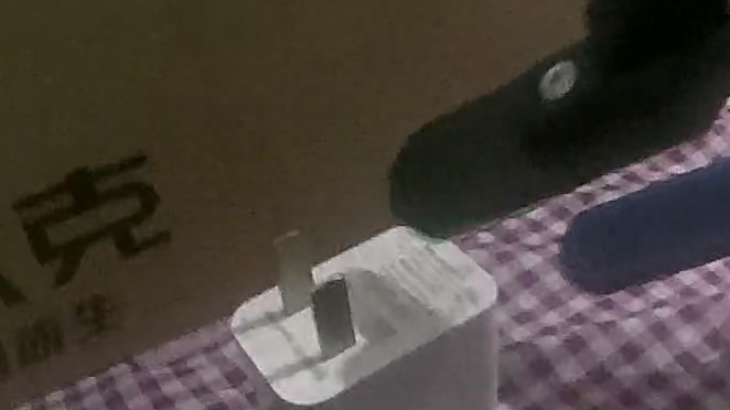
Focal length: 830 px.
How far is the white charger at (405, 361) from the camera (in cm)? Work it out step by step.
True span ≈ 4.2 cm
Endpoints: (261, 408), (495, 333)
Span in pixels = sqrt((495 - 261)^2 + (408 - 333)^2) = 246 px
Distance from the camera = focal length * true span / span in pixels = 830 * 4.2 / 246 = 14.2 cm
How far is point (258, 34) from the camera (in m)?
0.164
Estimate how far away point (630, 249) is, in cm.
13.4
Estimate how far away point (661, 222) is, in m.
0.131
